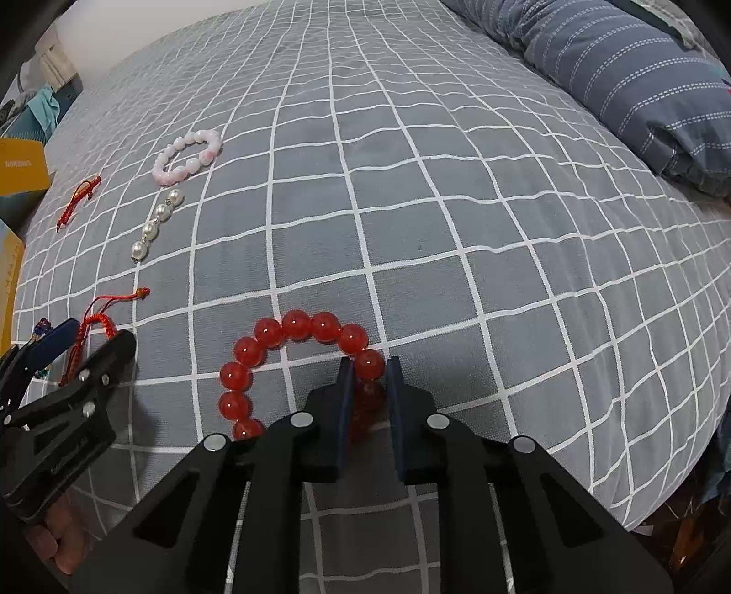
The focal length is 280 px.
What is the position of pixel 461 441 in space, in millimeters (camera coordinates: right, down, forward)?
(24, 39, 67)

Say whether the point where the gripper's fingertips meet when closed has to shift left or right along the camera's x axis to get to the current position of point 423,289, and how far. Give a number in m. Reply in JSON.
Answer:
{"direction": "right", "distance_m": 0.023}

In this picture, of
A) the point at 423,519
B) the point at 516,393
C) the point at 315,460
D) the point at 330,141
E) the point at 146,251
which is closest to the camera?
the point at 315,460

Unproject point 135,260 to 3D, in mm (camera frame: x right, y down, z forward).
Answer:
(-154, -24, 134)

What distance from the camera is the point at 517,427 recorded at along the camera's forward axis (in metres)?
0.10

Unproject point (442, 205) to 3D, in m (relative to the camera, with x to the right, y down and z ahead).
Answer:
(0.040, -0.052, 0.151)

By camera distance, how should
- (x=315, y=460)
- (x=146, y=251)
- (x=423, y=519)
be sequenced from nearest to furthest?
(x=315, y=460)
(x=423, y=519)
(x=146, y=251)

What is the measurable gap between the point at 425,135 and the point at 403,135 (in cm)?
1.6

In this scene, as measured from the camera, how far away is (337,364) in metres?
0.12

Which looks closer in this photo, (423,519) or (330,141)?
(423,519)

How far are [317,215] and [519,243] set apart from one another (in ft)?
0.38

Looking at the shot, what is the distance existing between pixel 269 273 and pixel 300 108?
0.16 m

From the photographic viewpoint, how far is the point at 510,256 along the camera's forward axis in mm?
140

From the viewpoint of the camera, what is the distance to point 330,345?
0.407 feet

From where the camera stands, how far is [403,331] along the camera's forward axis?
4.90 inches

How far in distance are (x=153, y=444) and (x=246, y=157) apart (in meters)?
0.19

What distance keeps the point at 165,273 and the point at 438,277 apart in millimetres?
153

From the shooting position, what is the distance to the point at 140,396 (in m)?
0.10

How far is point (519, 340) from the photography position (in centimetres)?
12.1

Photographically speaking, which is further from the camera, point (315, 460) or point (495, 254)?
point (495, 254)

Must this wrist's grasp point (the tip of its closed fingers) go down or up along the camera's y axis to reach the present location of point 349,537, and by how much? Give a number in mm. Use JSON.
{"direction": "down", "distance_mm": 65}

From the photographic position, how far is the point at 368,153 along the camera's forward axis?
16.9 centimetres

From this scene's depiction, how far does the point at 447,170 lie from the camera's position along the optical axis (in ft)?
0.53

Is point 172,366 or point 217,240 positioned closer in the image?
point 172,366

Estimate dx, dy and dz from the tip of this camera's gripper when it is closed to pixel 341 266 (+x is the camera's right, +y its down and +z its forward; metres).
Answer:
(-0.016, -0.051, 0.006)

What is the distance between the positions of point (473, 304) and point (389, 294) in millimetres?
41

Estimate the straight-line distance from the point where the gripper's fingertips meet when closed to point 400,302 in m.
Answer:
0.04
